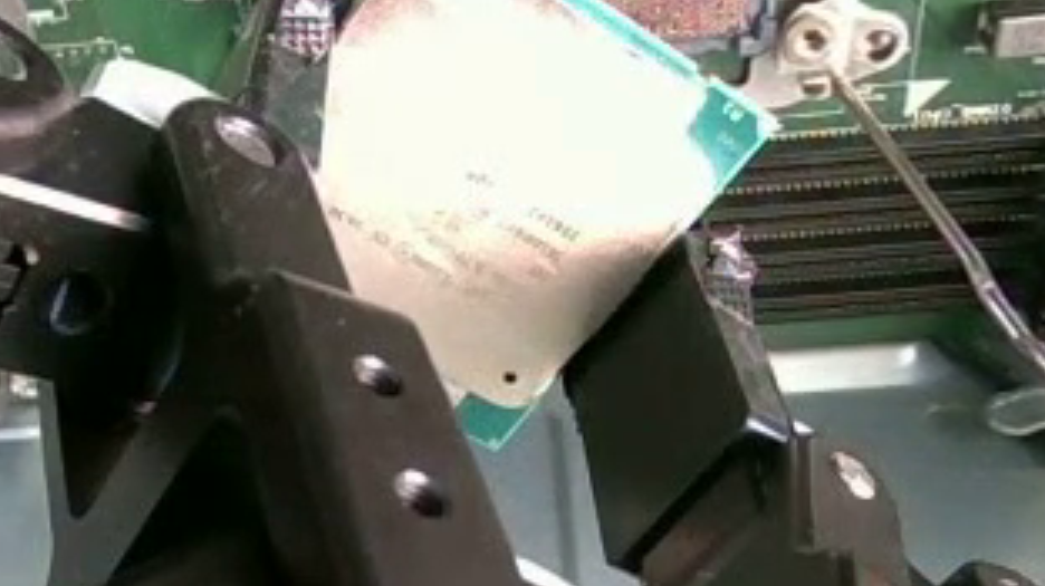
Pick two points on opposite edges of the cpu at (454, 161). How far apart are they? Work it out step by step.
Real span ≈ 4.2 cm
Edges: (326, 74), (633, 283)
Span in the image = √((633 − 326)² + (283 − 74)²) = 371 px
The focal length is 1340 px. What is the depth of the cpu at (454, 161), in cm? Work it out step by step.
Depth = focal length × real span ÷ span in the image = 1340 × 4.2 ÷ 371 = 15.2 cm
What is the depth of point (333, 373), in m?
0.091
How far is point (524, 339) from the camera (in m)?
0.157
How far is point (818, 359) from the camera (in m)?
0.258
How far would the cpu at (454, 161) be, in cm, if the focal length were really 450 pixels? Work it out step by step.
Depth = focal length × real span ÷ span in the image = 450 × 4.2 ÷ 371 = 5.1 cm
